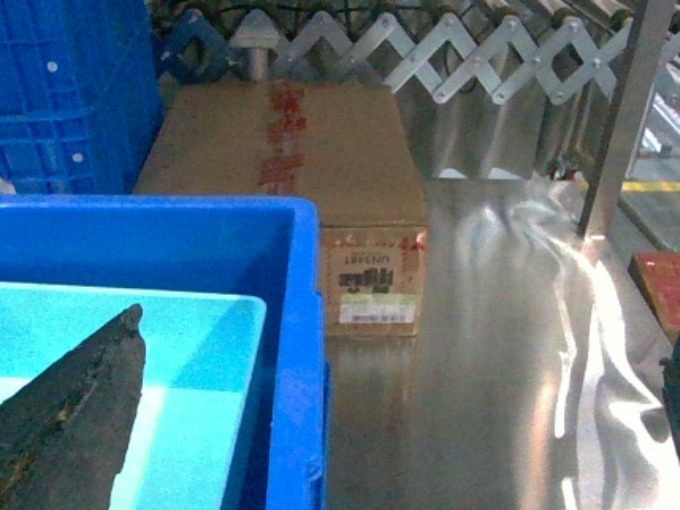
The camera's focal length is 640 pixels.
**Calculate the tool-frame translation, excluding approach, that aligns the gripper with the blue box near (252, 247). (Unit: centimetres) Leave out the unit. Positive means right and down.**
[-8.6, 21.9]

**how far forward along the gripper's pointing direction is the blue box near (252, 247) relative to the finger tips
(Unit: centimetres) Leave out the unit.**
33.6

